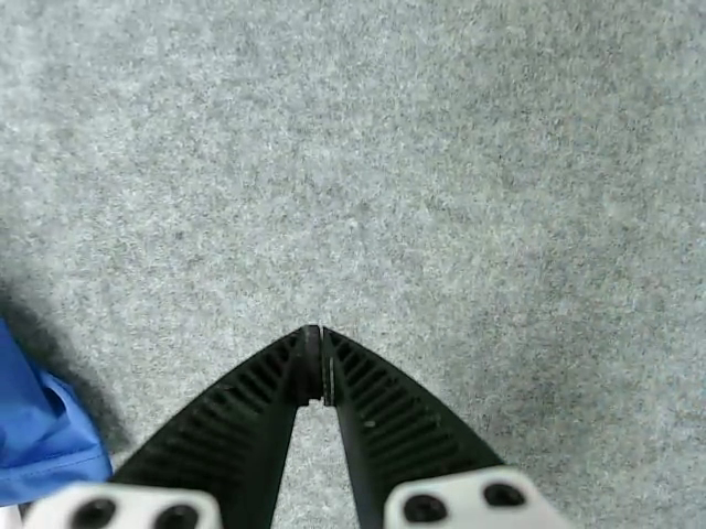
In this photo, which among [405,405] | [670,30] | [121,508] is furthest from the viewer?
[670,30]

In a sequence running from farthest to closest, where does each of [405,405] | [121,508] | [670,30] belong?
[670,30], [405,405], [121,508]

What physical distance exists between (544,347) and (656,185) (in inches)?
3.51

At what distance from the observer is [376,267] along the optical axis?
23.5 cm

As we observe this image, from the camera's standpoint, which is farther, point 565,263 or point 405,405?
point 565,263

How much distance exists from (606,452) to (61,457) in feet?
0.878

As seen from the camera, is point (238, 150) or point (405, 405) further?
point (238, 150)

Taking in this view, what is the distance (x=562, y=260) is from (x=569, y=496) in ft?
0.409

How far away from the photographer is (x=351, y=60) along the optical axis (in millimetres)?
218

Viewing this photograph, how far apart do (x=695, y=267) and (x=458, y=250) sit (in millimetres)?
110

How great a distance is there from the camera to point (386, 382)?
107 mm

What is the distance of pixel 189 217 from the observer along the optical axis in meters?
0.231

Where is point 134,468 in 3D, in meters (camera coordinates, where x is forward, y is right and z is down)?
(0.082, -0.033, 0.034)

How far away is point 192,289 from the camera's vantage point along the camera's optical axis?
23.8cm

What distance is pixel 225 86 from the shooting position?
21.9 cm

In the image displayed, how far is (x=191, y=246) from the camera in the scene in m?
0.234

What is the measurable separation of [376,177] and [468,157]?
0.042 meters

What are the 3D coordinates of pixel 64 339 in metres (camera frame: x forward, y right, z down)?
(0.244, -0.133, 0.039)

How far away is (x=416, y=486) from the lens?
0.246 ft

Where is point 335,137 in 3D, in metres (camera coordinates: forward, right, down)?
(0.224, -0.001, -0.054)

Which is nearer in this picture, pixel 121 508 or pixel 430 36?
pixel 121 508

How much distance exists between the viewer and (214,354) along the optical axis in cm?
24.4

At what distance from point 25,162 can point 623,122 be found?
266 millimetres
